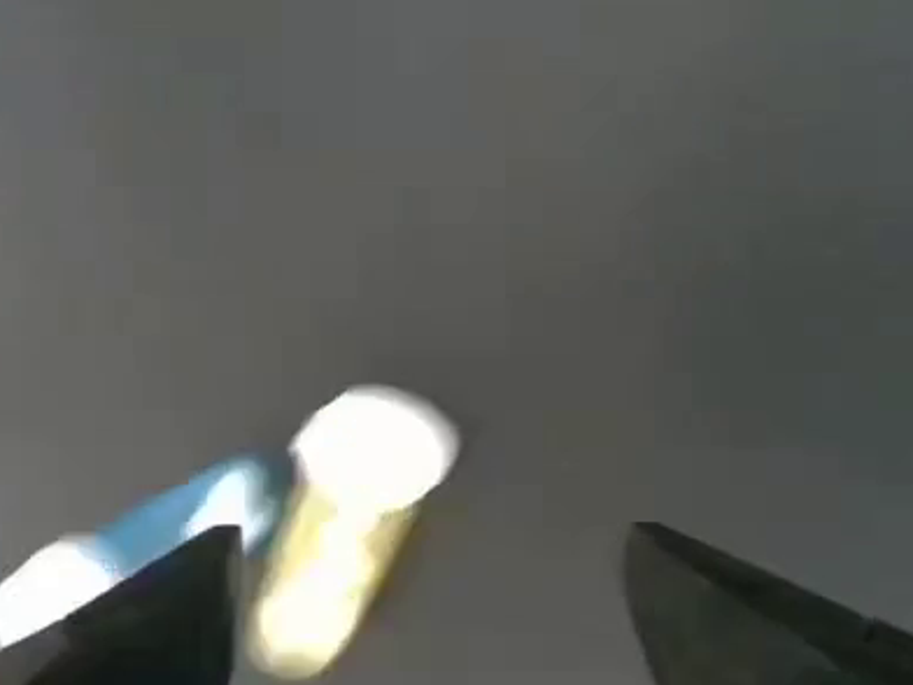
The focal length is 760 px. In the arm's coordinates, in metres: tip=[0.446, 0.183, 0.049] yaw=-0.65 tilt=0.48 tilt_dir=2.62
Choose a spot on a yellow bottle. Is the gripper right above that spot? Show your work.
Yellow bottle: pixel (343, 525)
Where the gripper would land: (534, 421)
Error right in the image ≈ -0.031 m
Error up in the image ≈ -0.021 m
Image right, in the arm's axes = (cos(yaw), sin(yaw)) = (cos(-0.65), sin(-0.65)) = (0.796, -0.605)
Image up, in the arm's axes = (-sin(yaw), cos(yaw)) = (0.605, 0.796)
Move = error right × image right + error up × image up = -0.031 × (0.796, -0.605) + (-0.021) × (0.605, 0.796) = (-0.037, 0.002) m
Goal = tip + move = (0.446, 0.183) + (-0.037, 0.002) = (0.409, 0.185) m
Distance to move = √((-0.037)² + 0.002²) = 0.037 m
Lined up (within 0.02 m)? 0.037 ≥ 0.02, so no
